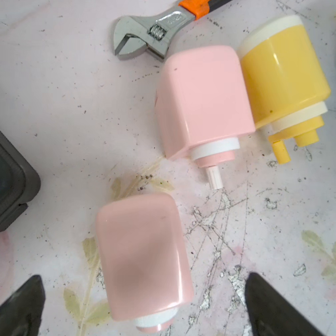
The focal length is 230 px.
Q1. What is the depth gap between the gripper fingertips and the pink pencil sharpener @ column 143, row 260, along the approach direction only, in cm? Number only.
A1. 3.2

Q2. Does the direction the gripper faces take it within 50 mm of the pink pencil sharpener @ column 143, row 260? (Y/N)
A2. Y

